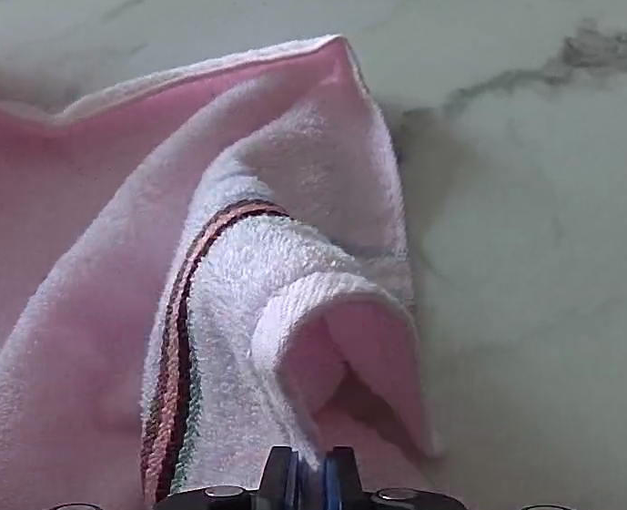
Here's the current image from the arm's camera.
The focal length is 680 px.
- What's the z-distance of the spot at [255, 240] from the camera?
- 16.5 centimeters
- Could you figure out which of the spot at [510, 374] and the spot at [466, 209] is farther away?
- The spot at [466, 209]
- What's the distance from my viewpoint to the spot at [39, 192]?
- 26.8 centimeters
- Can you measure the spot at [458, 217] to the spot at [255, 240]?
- 13.5 centimeters
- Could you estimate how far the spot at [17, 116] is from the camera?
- 27.4 centimeters
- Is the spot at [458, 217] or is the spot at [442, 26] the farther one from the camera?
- The spot at [442, 26]
